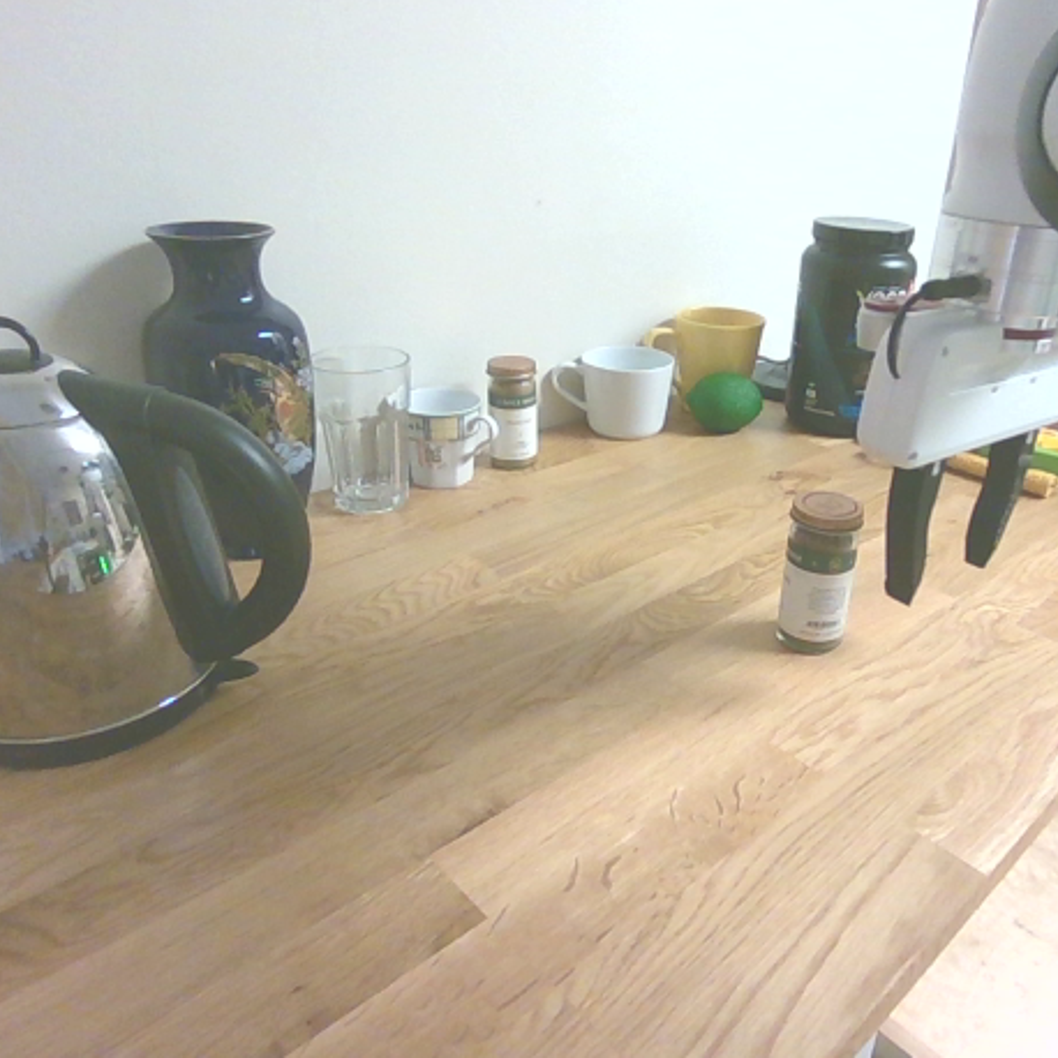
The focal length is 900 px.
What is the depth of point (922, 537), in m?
0.54
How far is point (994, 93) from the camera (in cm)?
45.8
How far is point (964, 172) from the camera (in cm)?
48.6
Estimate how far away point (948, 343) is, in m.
0.47
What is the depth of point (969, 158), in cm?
48.1
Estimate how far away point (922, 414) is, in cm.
47.9
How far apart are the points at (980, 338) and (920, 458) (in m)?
0.07
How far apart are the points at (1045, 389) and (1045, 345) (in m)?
0.03
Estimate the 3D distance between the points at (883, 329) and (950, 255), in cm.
6.2
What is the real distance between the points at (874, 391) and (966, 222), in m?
0.10
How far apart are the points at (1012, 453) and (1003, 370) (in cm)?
8.1
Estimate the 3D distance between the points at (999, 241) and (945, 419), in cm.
9.6
